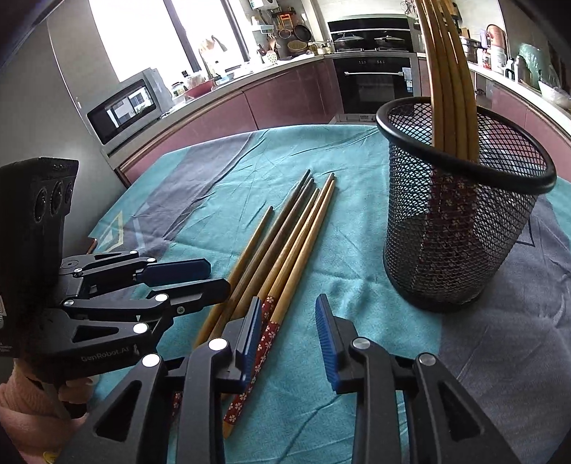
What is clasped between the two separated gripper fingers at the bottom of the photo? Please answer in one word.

Nothing

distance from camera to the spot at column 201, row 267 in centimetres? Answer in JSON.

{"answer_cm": 15.8}

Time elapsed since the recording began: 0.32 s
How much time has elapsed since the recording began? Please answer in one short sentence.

The elapsed time since the recording began is 0.32 s.

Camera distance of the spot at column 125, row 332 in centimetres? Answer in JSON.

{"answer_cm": 6.4}

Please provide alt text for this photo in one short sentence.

Slender wooden sticks lie on a cloth-covered table beside a mesh container in a kitchen.

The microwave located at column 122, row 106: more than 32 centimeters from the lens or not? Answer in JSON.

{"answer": true}

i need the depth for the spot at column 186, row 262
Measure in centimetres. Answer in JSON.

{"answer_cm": 15.0}

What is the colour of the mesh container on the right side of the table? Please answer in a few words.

It is black.

